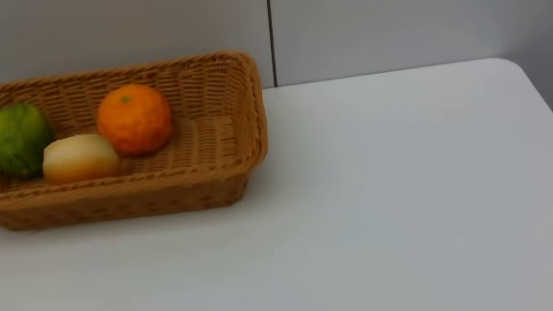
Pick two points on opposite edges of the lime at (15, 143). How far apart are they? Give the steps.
Actual span ≈ 7.3 cm
Edges: (4, 173), (31, 104)
Apparent span = sqrt((31 - 4)^2 + (173 - 104)^2) = 74 px
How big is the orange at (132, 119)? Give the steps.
Actual span ≈ 7.0 cm
Edges: (98, 119), (170, 119)
Apparent span = 170 - 98 = 72 px
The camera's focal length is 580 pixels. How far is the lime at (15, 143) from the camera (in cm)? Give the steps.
Depth = focal length * actual span / apparent span = 580 * 7.3 / 74 = 57.2 cm
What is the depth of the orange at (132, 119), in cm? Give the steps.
Depth = focal length * actual span / apparent span = 580 * 7.0 / 72 = 56.4 cm
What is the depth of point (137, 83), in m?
0.617
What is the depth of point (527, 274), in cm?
45.1
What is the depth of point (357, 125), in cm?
61.3
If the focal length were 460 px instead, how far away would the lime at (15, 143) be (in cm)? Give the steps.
Depth = focal length * actual span / apparent span = 460 * 7.3 / 74 = 45.4 cm
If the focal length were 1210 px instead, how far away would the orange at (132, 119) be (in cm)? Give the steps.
Depth = focal length * actual span / apparent span = 1210 * 7.0 / 72 = 117.6 cm
